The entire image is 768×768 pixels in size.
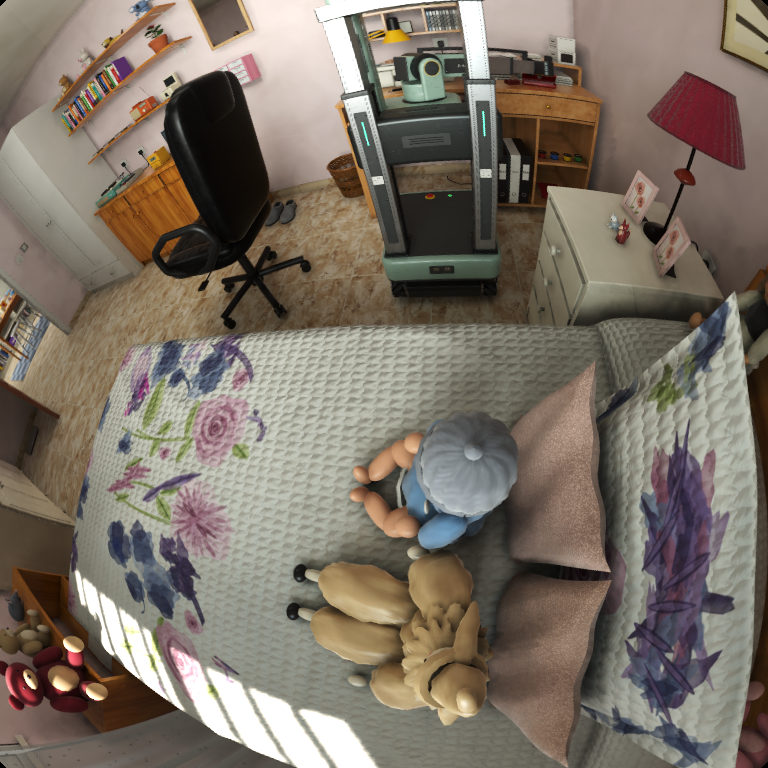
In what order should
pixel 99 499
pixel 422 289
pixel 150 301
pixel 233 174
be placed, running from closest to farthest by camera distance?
1. pixel 99 499
2. pixel 233 174
3. pixel 422 289
4. pixel 150 301

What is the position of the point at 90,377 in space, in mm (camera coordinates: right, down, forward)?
(-2355, -52, 1853)

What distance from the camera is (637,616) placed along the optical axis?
0.23m

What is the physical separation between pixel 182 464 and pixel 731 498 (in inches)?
40.20

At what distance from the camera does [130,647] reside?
473 mm

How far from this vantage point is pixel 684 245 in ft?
1.43

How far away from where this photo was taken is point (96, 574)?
1.924 ft

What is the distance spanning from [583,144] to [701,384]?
1.75 metres

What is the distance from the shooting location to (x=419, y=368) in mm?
680

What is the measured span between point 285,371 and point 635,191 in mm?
1072

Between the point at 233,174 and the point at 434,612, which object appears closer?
the point at 434,612

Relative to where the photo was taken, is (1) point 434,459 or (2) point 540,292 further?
(2) point 540,292

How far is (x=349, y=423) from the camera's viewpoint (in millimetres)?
651

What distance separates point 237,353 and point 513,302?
1129mm

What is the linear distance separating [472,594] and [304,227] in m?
2.13

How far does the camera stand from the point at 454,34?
3.354 feet

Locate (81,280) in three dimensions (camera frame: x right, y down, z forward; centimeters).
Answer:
(-332.0, -113.6, 232.9)

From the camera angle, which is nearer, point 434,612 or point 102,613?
point 434,612

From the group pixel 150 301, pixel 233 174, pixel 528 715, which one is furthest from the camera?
pixel 150 301

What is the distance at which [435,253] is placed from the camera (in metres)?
1.19

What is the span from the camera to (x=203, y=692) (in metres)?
0.41

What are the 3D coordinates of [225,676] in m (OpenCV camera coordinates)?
(-0.342, 0.632, 0.437)

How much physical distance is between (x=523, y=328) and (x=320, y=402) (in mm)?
480
